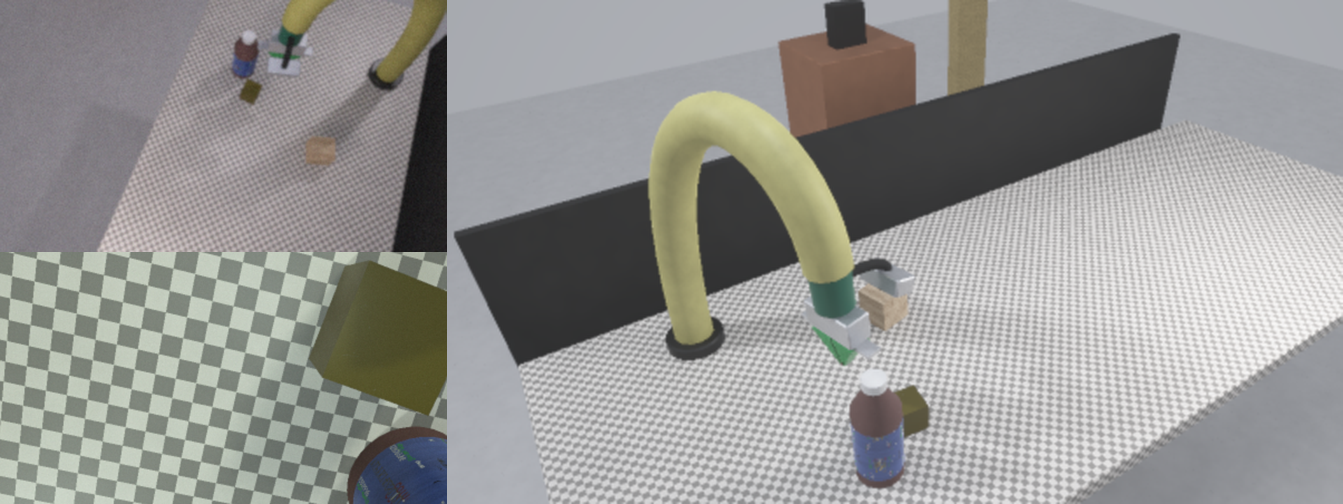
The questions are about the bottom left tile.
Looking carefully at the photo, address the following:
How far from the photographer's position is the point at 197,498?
0.702ft

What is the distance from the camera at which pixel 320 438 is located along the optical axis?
0.202 meters

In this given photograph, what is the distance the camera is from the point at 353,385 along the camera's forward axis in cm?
15.3

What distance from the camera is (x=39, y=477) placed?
218 millimetres

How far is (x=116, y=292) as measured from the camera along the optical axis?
19.6 cm

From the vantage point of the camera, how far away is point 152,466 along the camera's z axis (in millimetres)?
212

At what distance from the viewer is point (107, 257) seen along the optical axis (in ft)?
0.635

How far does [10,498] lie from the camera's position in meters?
0.221
